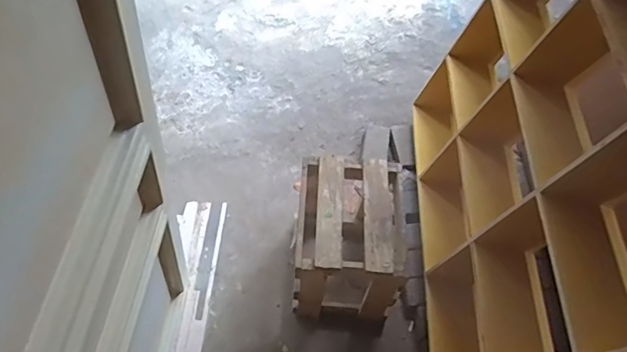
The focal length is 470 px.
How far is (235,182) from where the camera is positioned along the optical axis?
75.07 inches

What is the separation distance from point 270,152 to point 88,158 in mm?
1325

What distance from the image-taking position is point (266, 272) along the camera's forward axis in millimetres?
1685

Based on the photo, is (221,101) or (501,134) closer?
(501,134)

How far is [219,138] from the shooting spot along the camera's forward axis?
6.543 feet

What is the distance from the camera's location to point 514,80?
50.53 inches

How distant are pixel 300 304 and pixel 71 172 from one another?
1005mm

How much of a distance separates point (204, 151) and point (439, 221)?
99.9 cm

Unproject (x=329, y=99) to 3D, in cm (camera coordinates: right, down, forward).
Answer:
(7.1, -34.8, 211.9)

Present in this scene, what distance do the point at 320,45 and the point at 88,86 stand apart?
1656mm

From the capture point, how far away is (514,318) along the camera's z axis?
4.379ft

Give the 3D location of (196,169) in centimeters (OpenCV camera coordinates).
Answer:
(-49.1, -2.6, 193.6)

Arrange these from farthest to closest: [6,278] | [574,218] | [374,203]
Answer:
[374,203] > [574,218] > [6,278]

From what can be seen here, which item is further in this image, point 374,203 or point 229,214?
point 229,214

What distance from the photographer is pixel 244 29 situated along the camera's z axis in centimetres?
222.2

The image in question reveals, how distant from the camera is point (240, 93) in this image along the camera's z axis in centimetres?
208.3

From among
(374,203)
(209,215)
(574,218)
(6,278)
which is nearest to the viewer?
(6,278)

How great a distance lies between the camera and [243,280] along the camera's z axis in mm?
1663

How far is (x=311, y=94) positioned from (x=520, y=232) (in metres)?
1.10

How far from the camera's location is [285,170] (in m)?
1.94

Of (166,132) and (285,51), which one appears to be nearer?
(166,132)

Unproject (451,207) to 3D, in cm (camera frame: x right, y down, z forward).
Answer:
(51.9, 11.8, 177.6)

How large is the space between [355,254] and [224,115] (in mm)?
845
